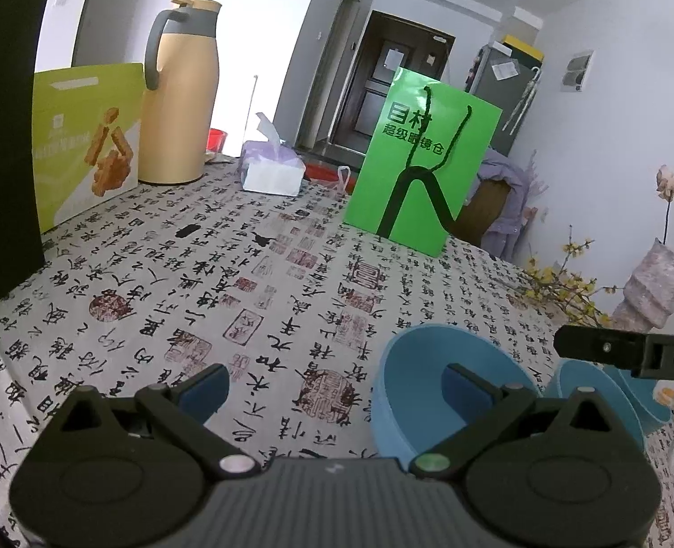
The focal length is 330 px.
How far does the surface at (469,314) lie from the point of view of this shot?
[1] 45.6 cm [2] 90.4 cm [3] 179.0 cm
1
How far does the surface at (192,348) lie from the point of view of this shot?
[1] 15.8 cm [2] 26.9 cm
2
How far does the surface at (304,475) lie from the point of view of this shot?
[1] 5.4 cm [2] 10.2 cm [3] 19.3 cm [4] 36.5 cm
1
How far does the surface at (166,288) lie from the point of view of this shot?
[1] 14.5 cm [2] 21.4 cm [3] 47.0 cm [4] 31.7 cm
4
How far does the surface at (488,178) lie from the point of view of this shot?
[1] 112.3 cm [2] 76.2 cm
1
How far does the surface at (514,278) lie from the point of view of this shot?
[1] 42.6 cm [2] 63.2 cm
2
